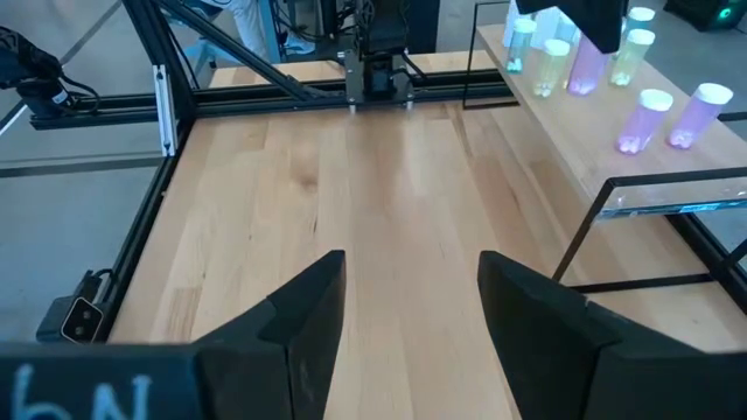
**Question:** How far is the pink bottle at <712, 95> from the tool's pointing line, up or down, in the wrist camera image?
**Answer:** Estimate: 3.3 centimeters up.

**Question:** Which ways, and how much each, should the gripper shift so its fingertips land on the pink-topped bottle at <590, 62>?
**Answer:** Should be 17.5 centimeters right, 6.0 centimeters up and 24.4 centimeters forward.

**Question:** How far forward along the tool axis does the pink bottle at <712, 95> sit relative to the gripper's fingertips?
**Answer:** 26.6 centimeters.

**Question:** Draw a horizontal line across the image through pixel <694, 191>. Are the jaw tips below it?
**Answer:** Yes.

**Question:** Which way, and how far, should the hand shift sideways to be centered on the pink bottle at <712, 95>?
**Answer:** I'd say 30.7 centimeters right.

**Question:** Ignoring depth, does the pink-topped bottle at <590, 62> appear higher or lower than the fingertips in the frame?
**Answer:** In the frame, the pink-topped bottle at <590, 62> appears higher than the fingertips.

